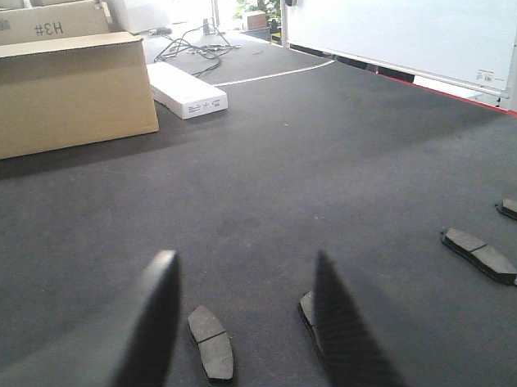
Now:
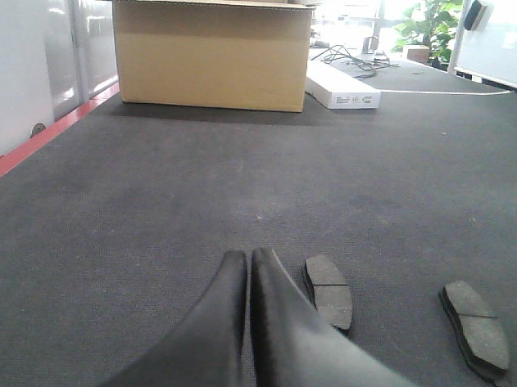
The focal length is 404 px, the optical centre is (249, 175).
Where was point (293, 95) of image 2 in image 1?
[145, 116]
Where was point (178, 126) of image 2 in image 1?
[31, 185]
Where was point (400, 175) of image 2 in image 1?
[255, 186]
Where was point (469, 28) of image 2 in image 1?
[290, 4]
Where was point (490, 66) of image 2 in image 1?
[314, 35]
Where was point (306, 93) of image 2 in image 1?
[158, 106]
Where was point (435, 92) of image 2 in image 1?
[274, 75]
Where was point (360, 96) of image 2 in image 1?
[209, 102]
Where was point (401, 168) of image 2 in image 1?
[255, 178]
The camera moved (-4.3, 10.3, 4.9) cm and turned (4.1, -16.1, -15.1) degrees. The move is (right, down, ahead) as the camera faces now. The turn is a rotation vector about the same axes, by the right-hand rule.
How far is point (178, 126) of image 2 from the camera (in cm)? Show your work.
Same point in image 1: (31, 185)
Lens distortion: small
Corrected for the turn = (31, 185) rotated by (-4.1, 16.1, 15.1) degrees = (161, 174)
Disparity in y = 174 − 126 = 48 px
Pixels from centre = 174 − 175 = -1 px
Depth = (focal length × move down − pixels from centre × move ahead) / disparity = (404 × 10.3 − (-1) × 4.9) / 48 = (4161.2 − (-4.9)) / 48 = 4166.1 / 48 = 86.8 cm
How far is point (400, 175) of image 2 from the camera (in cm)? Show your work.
Same point in image 1: (255, 186)
Lens distortion: small
Corrected for the turn = (255, 186) rotated by (-4.1, 16.1, 15.1) degrees = (364, 233)
Disparity in y = 233 − 175 = 58 px
Pixels from centre = 233 − 175 = 58 px
Depth = (focal length × move down − pixels from centre × move ahead) / disparity = (404 × 10.3 − 58 × 4.9) / 58 = (4161.2 − 284.2) / 58 = 3877 / 58 = 66.8 cm
